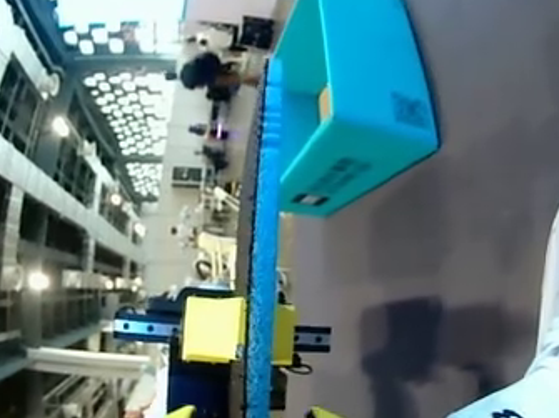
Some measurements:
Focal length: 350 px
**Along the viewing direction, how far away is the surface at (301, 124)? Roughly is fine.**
Roughly 77 cm

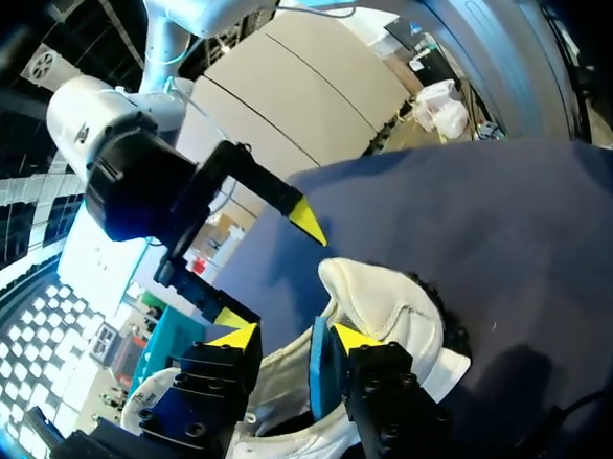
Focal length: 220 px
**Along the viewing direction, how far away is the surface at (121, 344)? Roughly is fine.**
Roughly 189 cm

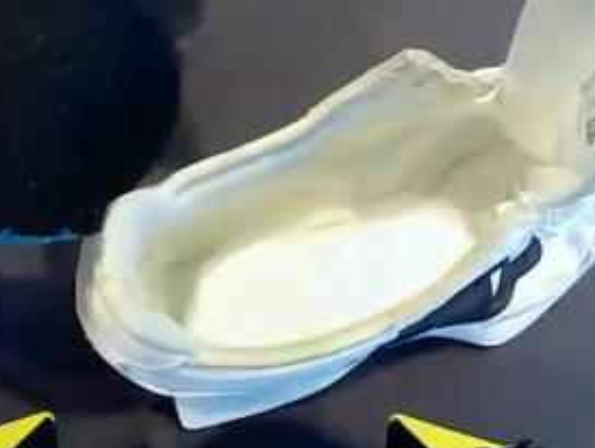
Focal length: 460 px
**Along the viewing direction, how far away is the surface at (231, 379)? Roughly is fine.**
Roughly 13 cm

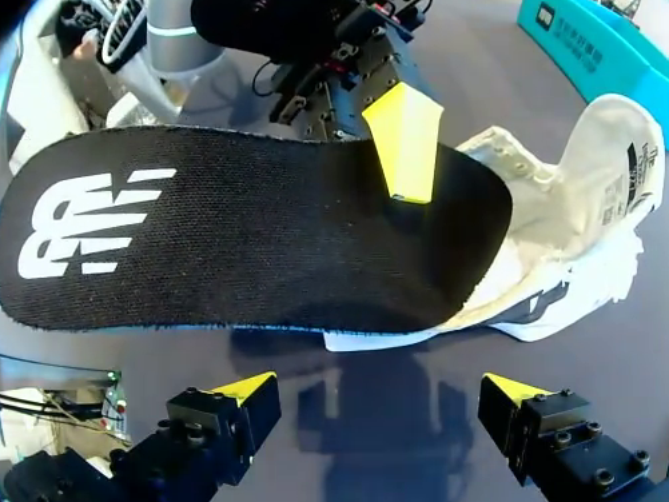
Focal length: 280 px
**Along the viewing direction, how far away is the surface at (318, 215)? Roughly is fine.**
Roughly 8 cm

